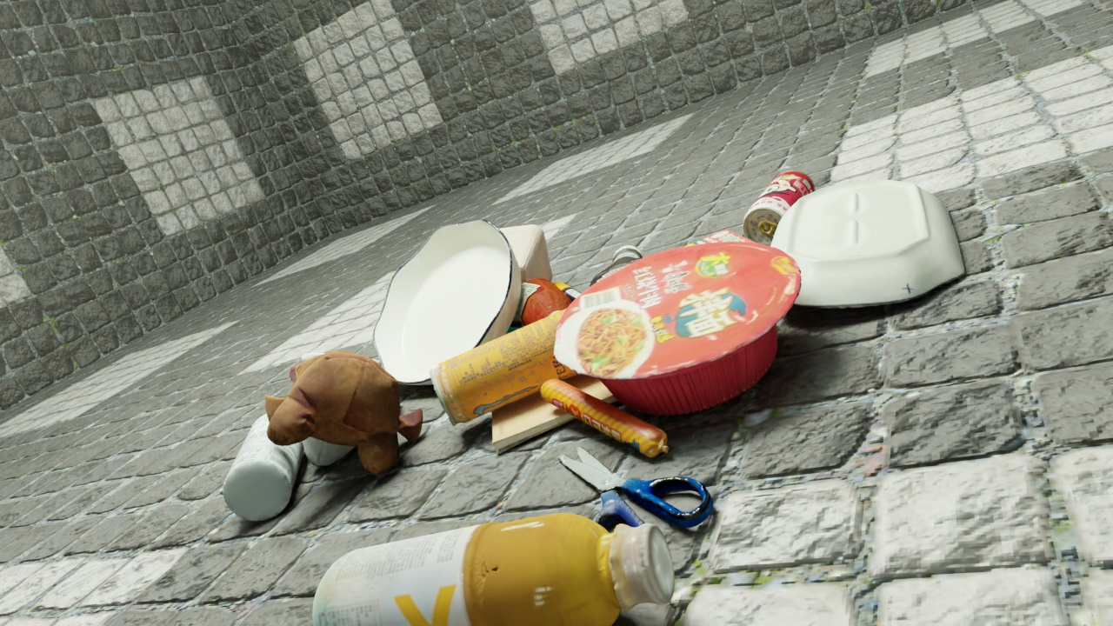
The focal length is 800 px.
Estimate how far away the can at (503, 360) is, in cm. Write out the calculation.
Opposite edges: (431, 373), (564, 313)
Real size ≈ 12.9 cm
Size in pixels = √((564 - 431)² + (373 - 313)²) = 146 px
Depth = focal length · real size / size in pixels = 800 · 12.9 / 146 = 70.7 cm
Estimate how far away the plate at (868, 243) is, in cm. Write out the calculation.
Opposite edges: (772, 246), (953, 223)
Real size ≈ 16.3 cm
Size in pixels = √((953 - 772)² + (246 - 223)²) = 182 px
Depth = focal length · real size / size in pixels = 800 · 16.3 / 182 = 71.6 cm
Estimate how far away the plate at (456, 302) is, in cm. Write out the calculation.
Opposite edges: (374, 345), (513, 253)
Real size ≈ 18.9 cm
Size in pixels = √((513 - 374)² + (345 - 253)²) = 167 px
Depth = focal length · real size / size in pixels = 800 · 18.9 / 167 = 90.5 cm
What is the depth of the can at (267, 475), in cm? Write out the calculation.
Opposite edges: (268, 420), (226, 505)
Real size ≈ 9.1 cm
Size in pixels = √((268 - 226)² + (505 - 420)²) = 95 px
Depth = focal length · real size / size in pixels = 800 · 9.1 / 95 = 76.6 cm
